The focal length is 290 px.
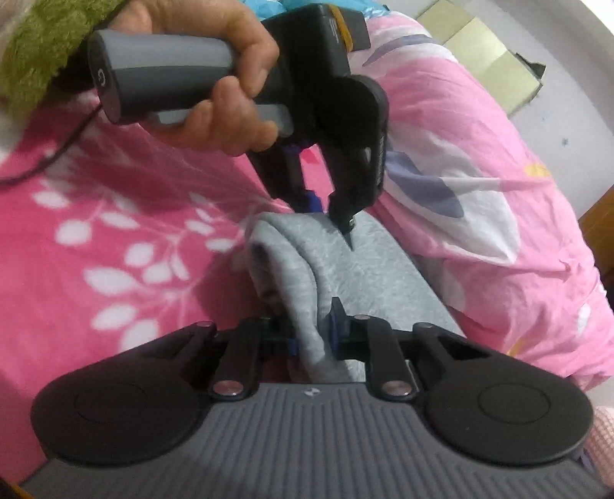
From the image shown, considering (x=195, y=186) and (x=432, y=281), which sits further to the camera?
(x=432, y=281)

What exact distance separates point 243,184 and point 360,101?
125 mm

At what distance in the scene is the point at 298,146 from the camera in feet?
0.636

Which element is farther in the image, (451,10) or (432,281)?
(451,10)

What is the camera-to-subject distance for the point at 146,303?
11.6 cm

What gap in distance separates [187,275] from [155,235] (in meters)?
0.029

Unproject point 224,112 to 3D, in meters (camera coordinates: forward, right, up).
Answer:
(0.124, -0.042, 0.060)

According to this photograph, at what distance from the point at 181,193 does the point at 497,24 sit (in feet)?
9.346

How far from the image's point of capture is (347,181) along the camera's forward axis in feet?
0.606

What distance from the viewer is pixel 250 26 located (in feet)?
0.390

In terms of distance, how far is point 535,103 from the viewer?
5.353 feet

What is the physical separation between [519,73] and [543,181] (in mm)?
1881

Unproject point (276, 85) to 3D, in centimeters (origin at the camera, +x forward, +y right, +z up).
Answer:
(15.0, -2.1, 8.9)

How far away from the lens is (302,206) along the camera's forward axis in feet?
0.738

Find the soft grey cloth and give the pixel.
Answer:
(345, 276)

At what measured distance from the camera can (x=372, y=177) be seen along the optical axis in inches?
6.84

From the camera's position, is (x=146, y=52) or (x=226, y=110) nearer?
(x=146, y=52)

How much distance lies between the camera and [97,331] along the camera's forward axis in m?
0.090

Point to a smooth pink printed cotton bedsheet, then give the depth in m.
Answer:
(115, 238), 0.121 m
